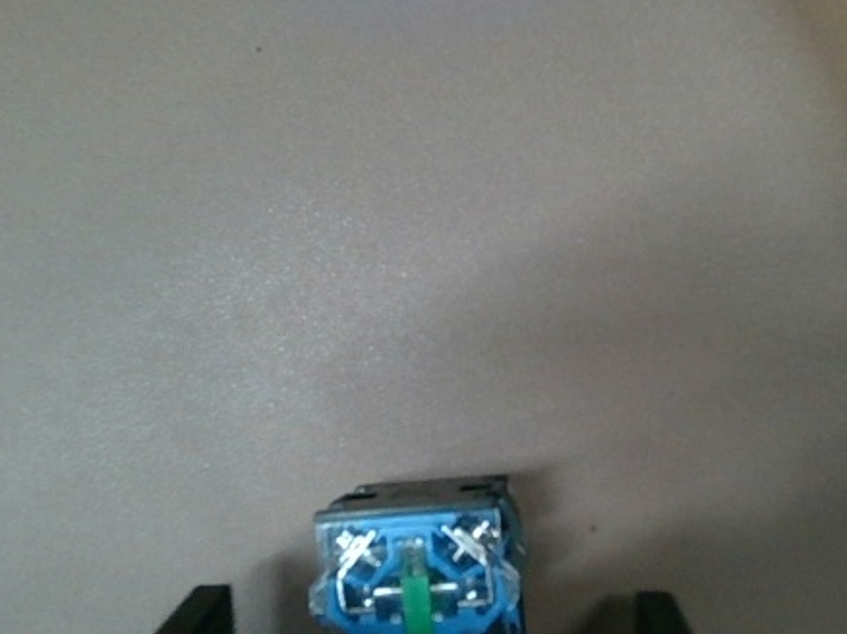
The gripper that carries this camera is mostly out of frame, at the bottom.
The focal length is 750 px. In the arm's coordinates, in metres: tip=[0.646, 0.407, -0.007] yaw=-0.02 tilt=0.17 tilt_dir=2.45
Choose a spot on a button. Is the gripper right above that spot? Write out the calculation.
Button: at (414, 596)
Spot straight below the gripper: (441, 611)
Error right in the picture ~ 0.002 m
Error up in the picture ~ 0.015 m
Picture right, in the arm's axes = (cos(yaw), sin(yaw)) = (cos(-0.02), sin(-0.02)) = (1.000, -0.020)
Picture up, in the arm's axes = (-sin(yaw), cos(yaw)) = (0.020, 1.000)
Move = error right * picture right + error up * picture up = 0.002 * (1.000, -0.020) + 0.015 * (0.020, 1.000) = (0.002, 0.015) m
Target = tip + move = (0.646, 0.407) + (0.002, 0.015) = (0.648, 0.422) m
Length of the move = sqrt(0.002**2 + 0.015**2) = 0.015 m
Lined up (within 0.02 m)? 0.015 < 0.02, so yes
